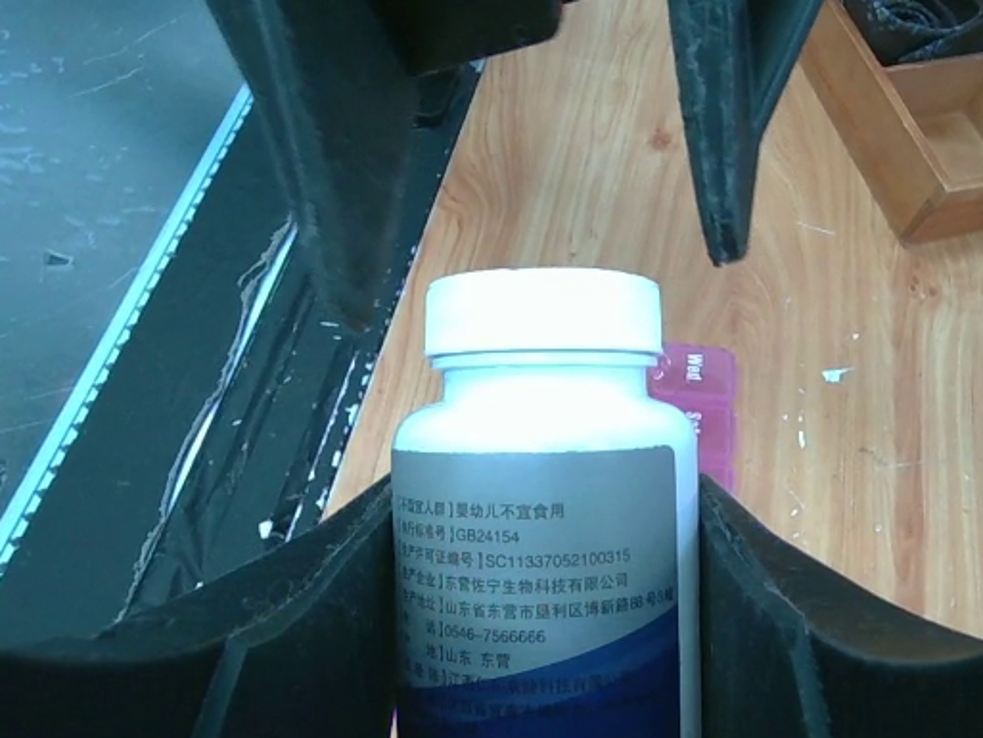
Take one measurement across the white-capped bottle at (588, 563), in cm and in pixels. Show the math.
Actual size ≈ 4.4 cm
Edge pixels: (397, 566), (696, 562)
Apparent size = √((696 − 397)² + (566 − 562)²) = 299 px
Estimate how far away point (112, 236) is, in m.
0.377
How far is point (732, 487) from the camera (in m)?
0.350
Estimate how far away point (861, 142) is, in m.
0.438
